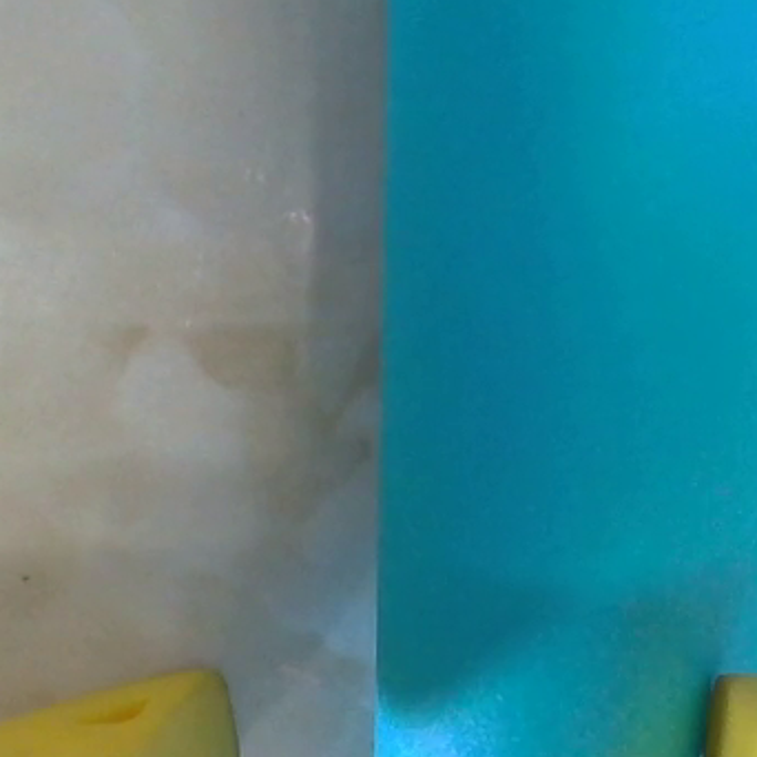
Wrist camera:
[request] Estimate the camera's range to the teal-blue paper located at (720, 100).
[reply] 9.2 cm
[request] Looking at the wrist feed, should the fingers be moved up or down to point at the teal-blue paper located at (720, 100)?
[reply] Up
[request] Give me the side offset to the teal-blue paper located at (720, 100), measured from the fingertips.
[reply] Right: 2.6 cm
